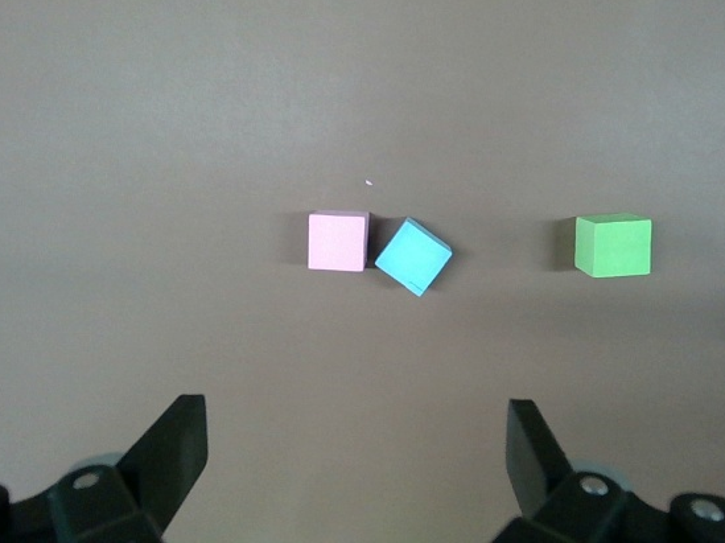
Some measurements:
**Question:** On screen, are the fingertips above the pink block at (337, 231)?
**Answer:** No.

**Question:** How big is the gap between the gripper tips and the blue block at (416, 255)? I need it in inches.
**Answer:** Roughly 15.4 in.

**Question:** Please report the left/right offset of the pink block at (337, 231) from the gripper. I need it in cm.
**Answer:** 4.6 cm to the left.

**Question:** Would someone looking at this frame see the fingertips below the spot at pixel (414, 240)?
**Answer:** Yes.

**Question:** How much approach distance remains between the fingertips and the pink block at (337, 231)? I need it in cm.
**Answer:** Still 38.9 cm.

